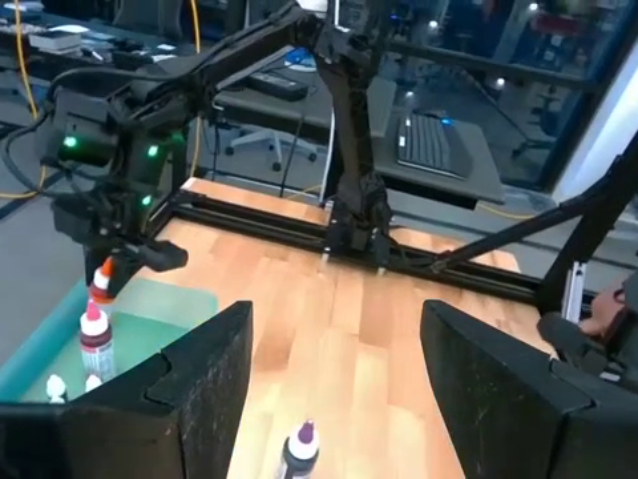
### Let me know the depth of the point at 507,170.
377 centimeters

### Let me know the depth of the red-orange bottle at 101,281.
48 centimeters

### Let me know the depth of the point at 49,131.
41 centimeters

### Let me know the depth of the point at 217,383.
7 centimeters

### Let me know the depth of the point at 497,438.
7 centimeters

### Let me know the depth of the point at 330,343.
64 centimeters

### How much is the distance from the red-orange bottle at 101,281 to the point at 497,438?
50 centimeters

